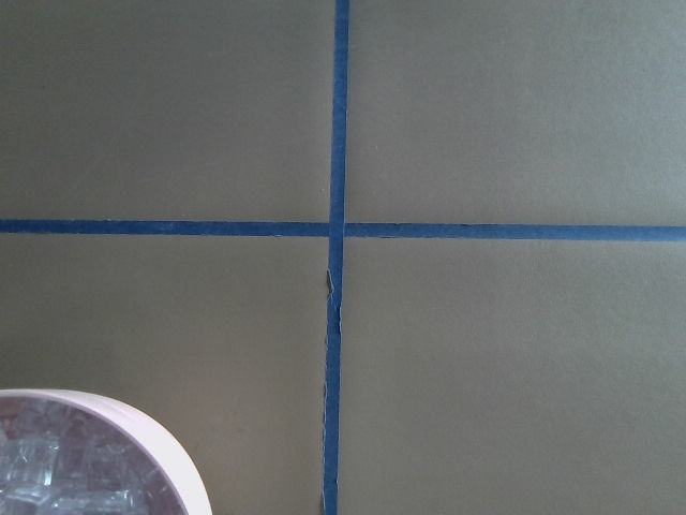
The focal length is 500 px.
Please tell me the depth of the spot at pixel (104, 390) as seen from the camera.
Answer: 35.0 cm
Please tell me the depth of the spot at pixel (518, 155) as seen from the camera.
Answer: 34.4 cm
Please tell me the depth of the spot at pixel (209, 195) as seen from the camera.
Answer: 35.4 cm
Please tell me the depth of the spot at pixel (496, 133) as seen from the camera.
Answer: 34.5 cm
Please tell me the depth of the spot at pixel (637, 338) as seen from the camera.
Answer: 33.4 cm
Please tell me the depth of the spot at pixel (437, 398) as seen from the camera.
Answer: 33.8 cm
